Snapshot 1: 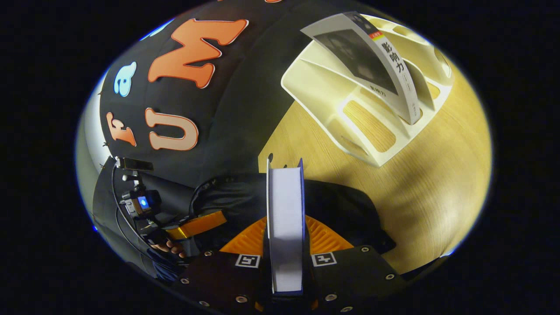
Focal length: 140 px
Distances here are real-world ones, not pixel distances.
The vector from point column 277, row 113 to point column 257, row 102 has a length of 12.3 centimeters.
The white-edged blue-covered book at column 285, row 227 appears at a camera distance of 10.9 centimeters.
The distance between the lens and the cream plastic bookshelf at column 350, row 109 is 30.0 centimeters.
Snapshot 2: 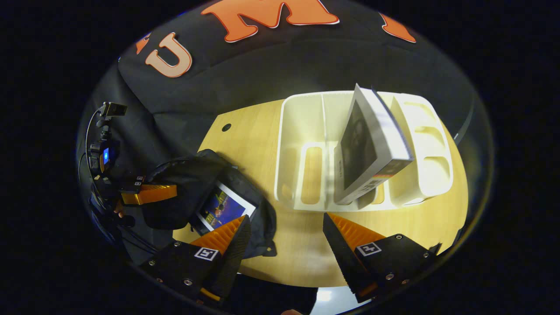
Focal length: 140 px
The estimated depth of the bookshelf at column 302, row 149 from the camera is 40.0 centimeters.
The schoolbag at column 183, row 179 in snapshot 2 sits 23.5 centimeters from the camera.
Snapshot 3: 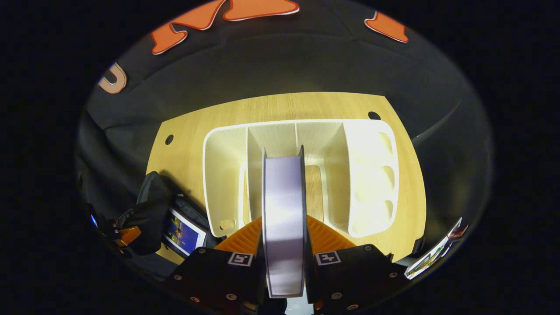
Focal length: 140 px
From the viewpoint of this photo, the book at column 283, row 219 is 11.6 centimeters away.
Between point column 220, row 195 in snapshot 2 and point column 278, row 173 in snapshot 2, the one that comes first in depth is point column 278, row 173 in snapshot 2.
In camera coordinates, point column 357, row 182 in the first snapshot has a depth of 25.8 centimeters.
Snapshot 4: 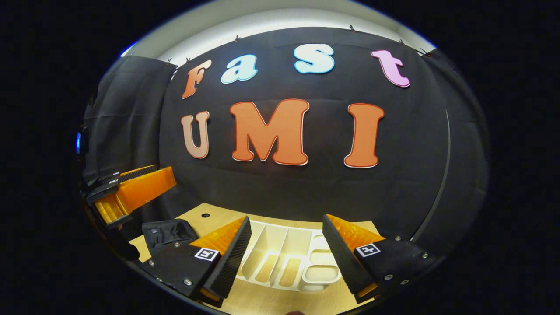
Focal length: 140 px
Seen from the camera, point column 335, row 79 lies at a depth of 44.3 centimeters.
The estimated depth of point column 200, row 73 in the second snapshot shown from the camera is 39.7 centimeters.
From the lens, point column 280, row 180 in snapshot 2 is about 24.7 centimeters away.
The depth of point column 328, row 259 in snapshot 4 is 26.1 centimeters.
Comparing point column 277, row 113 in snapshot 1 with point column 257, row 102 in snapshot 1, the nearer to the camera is point column 257, row 102 in snapshot 1.
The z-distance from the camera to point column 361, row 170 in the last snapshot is 51.0 centimeters.
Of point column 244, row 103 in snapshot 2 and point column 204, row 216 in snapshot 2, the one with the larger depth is point column 244, row 103 in snapshot 2.
